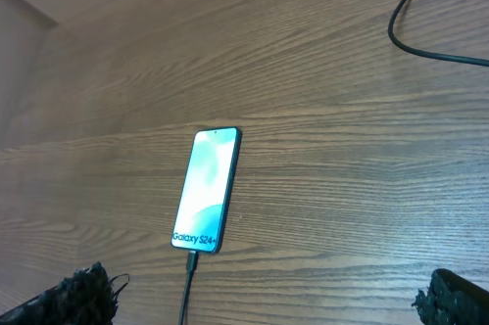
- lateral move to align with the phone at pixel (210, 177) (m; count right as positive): -0.084
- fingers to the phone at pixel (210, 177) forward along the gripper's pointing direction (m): 0.288
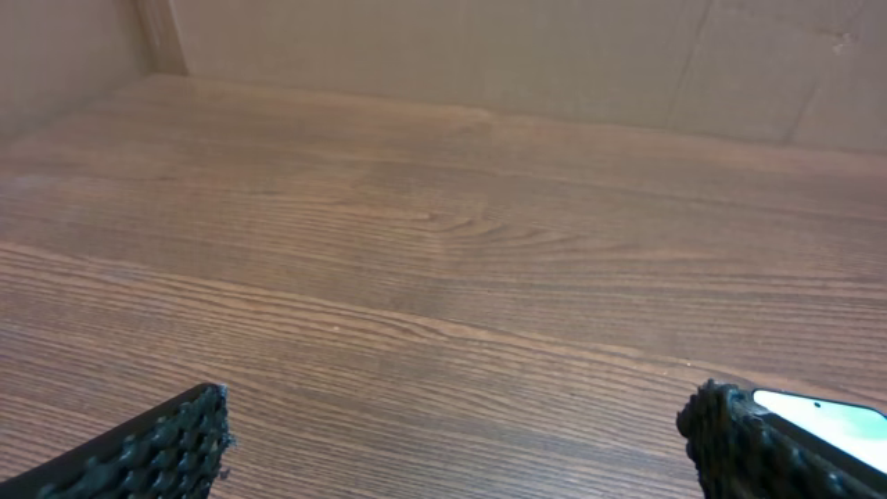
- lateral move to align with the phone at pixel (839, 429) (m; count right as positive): 0.221
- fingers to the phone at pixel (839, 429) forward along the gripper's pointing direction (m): 0.110
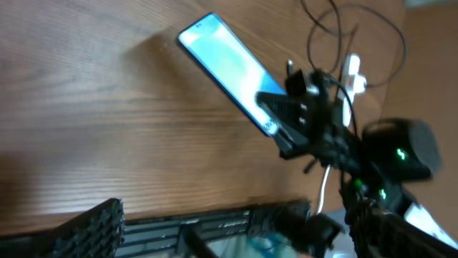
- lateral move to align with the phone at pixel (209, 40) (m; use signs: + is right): -0.023
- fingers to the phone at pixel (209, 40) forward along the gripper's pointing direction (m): 0.214
